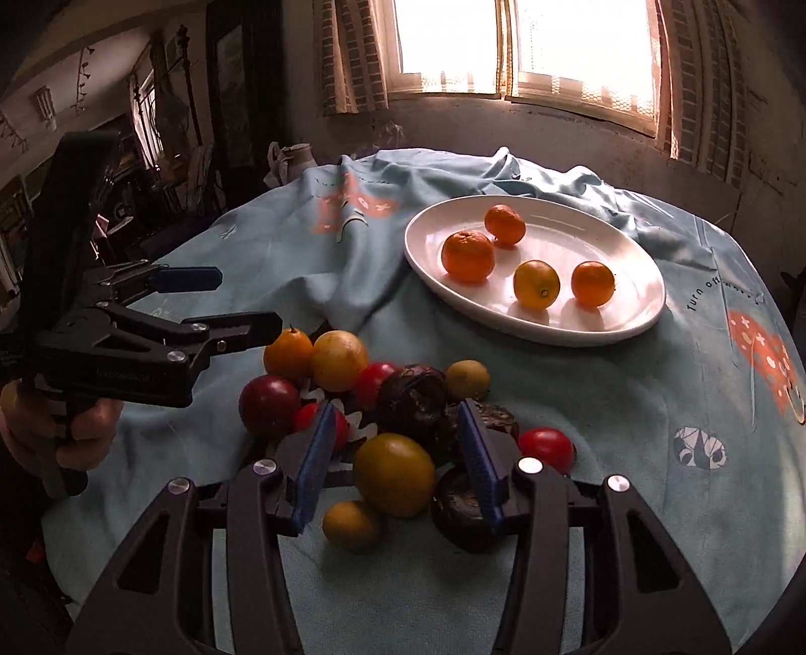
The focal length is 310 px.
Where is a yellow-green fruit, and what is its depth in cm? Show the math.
Pixel: (466, 378)
Opposite edges: (446, 380), (490, 380)
Size in the image = 490 - 446 = 44 px
Actual size ~ 2.5 cm
Depth = focal length * actual size / size in the image = 310 * 2.5 / 44 = 17.6 cm
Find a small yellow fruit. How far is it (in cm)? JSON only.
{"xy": [351, 524], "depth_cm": 11.6}
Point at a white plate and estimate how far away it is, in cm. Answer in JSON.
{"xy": [563, 237], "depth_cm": 31.1}
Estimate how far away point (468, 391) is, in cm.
16.3
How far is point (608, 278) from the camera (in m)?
0.200
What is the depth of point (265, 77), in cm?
103.9
